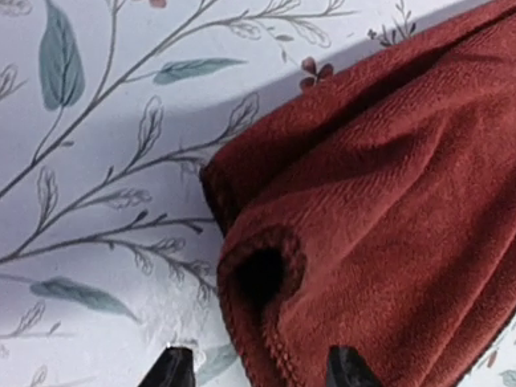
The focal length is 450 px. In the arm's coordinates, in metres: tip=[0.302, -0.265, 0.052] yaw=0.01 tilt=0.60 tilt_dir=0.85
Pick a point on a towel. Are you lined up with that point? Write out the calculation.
Towel: at (488, 100)
Where the gripper would land, going straight down: (196, 297)
Error right in the picture ≈ 0.120 m
Error up in the picture ≈ 0.067 m
Picture right, in the arm's axes = (cos(yaw), sin(yaw)) = (cos(0.01), sin(0.01)) = (1.000, 0.010)
Picture up, in the arm's axes = (-sin(yaw), cos(yaw)) = (-0.010, 1.000)
Move = error right × picture right + error up × picture up = 0.120 × (1.000, 0.010) + 0.067 × (-0.010, 1.000) = (0.119, 0.068) m
Goal = tip + move = (0.302, -0.265) + (0.119, 0.068) = (0.421, -0.197) m
Distance to move = √(0.119² + 0.068²) = 0.137 m
Lined up (within 0.02 m)? 0.137 ≥ 0.02, so no
